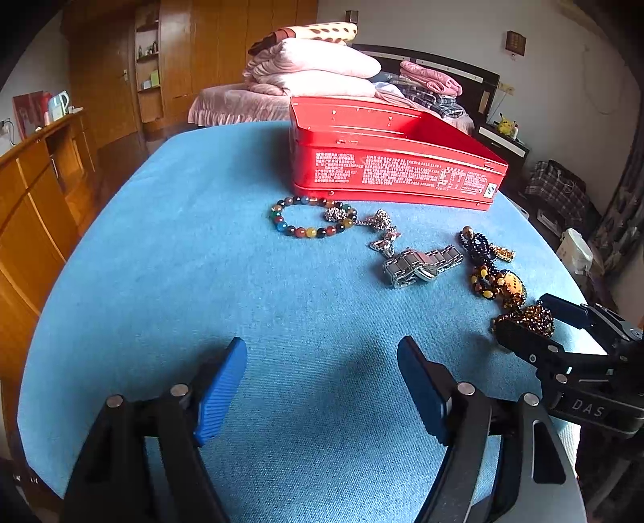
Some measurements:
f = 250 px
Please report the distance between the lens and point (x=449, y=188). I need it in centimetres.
Roughly 22.9 cm.
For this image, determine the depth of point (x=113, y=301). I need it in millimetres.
131 mm from the camera.
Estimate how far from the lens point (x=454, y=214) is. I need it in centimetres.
It's 23.7 cm away.
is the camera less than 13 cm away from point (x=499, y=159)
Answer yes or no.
No.
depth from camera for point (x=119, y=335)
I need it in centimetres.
11.6 cm.
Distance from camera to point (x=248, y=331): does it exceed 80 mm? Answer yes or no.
Yes.
